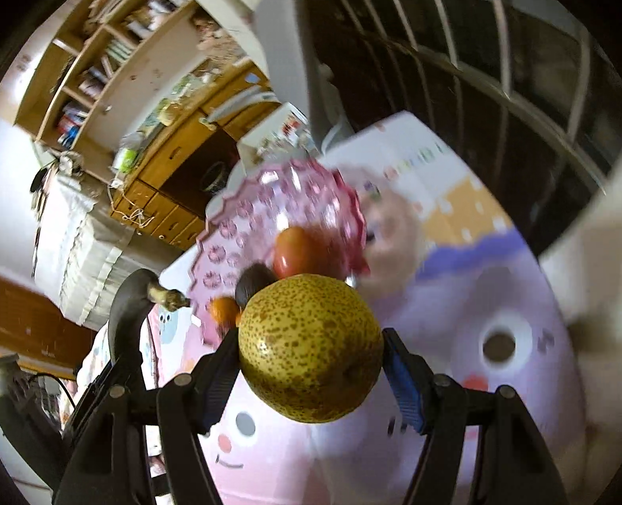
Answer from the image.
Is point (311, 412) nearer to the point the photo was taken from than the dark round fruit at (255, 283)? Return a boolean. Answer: true
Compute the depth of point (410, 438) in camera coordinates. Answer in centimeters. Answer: The depth is 18cm.
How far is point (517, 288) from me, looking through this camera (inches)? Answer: 7in, roughly.
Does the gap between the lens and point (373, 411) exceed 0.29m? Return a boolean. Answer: false
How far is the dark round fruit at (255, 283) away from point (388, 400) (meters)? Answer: ~0.20m
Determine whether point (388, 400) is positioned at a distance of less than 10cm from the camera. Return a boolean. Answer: false
